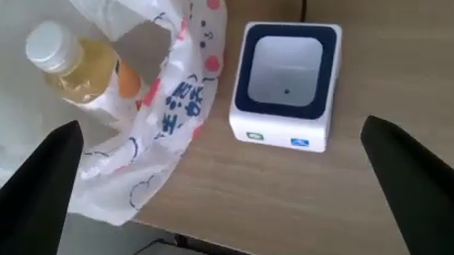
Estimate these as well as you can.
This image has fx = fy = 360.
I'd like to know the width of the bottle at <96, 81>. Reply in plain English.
I'd say 2.3 inches.
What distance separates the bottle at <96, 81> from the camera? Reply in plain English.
Looks like 12.3 inches.
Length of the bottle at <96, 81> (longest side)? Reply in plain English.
About 4.5 inches, I think.
